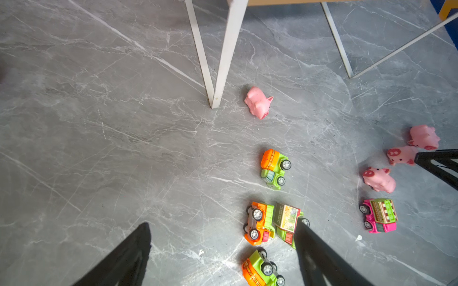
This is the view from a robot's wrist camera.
### left or right for the pink truck at [377, 209]
right

### Depth of the pink truck at [377, 209] from the viewer, in millimeters? Digits only.
240

### How far is the pink pig at [256, 101] from the fingertips, broken down into sideways, up-down and forward-back, in millimeters?
48 to the right, 29 up, 172 forward

